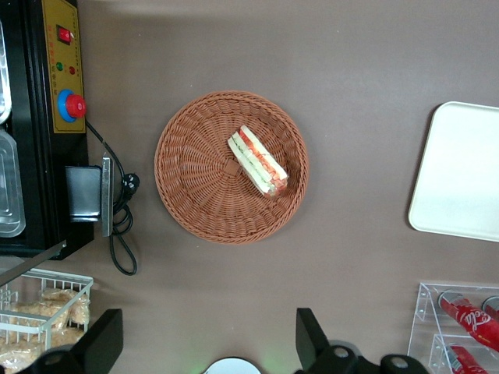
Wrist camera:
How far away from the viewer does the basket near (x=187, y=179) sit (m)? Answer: 0.614
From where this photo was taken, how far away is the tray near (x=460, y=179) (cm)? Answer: 61.5
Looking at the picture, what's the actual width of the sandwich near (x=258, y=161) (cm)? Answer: 5.2
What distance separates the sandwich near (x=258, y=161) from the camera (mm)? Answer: 530
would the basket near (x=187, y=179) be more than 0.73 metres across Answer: no
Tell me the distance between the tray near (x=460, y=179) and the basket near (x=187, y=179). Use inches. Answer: 22.0
